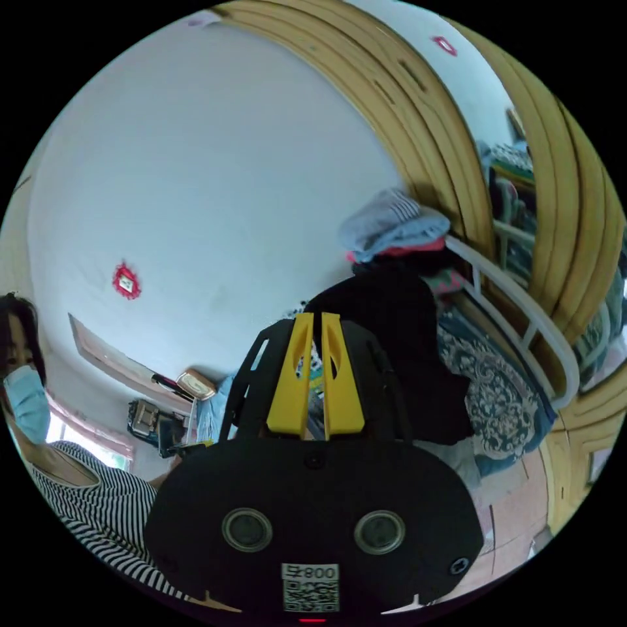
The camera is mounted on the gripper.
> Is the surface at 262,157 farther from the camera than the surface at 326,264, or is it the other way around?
The surface at 326,264
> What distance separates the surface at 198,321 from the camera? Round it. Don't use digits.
Fifty-eight inches
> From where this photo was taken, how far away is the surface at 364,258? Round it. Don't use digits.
Twenty-eight inches
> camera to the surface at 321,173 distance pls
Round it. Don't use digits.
Thirty-three inches
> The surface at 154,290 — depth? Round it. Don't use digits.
Forty-six inches
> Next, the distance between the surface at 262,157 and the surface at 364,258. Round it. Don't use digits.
Thirty-one inches
